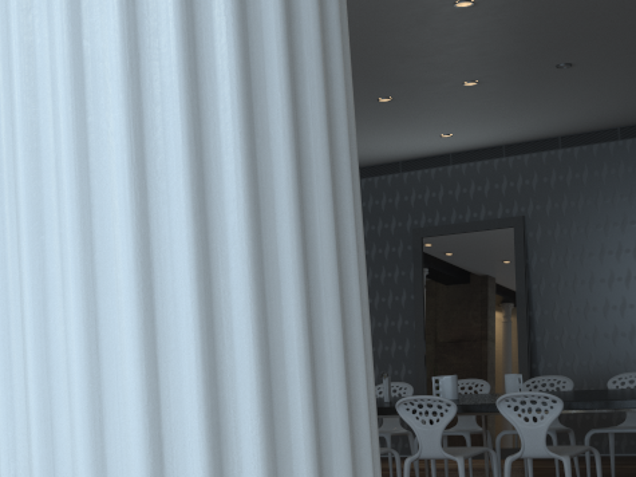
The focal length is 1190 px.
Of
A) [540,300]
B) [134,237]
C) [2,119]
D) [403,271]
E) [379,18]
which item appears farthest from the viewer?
[403,271]

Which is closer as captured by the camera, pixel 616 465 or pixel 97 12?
pixel 97 12

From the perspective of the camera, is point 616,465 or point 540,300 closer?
point 616,465

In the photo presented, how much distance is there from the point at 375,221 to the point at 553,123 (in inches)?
95.5

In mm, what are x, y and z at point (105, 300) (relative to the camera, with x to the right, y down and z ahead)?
(-80, 23, 446)

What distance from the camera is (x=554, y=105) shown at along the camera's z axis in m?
9.64

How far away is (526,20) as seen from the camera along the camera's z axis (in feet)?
22.9

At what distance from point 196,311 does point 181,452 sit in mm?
53

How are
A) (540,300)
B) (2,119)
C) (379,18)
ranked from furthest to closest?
(540,300), (379,18), (2,119)

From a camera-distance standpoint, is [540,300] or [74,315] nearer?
[74,315]

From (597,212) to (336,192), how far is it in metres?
10.8

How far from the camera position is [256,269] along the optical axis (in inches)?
17.8

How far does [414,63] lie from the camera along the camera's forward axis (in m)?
7.88

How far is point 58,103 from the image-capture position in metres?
0.45

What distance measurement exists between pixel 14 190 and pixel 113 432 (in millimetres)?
103

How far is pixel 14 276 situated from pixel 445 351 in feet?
37.0

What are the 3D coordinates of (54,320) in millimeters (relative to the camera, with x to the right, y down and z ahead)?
(-100, 31, 453)

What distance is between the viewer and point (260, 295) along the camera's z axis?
17.9 inches

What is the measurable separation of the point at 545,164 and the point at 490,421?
2.49 meters

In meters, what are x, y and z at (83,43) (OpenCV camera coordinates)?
(-0.09, -0.07, 0.46)

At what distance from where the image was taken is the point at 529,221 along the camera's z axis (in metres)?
11.3

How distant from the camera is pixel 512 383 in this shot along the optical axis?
27.2 ft

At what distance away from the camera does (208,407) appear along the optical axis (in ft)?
1.45
